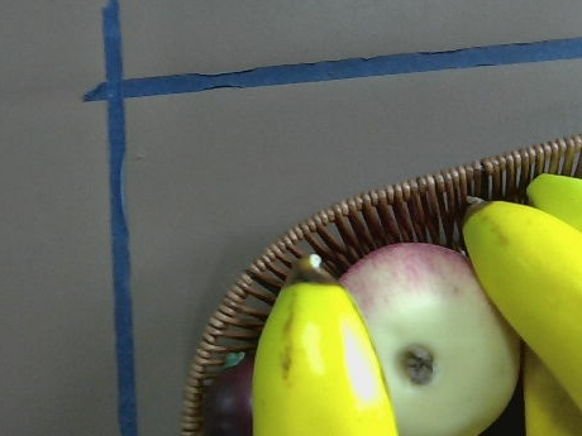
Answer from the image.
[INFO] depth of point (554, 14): 28cm
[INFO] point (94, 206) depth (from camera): 31cm
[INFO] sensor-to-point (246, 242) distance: 30cm
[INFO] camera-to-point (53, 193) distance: 31cm
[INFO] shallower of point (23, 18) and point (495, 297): Point (495, 297)
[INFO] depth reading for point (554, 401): 21cm
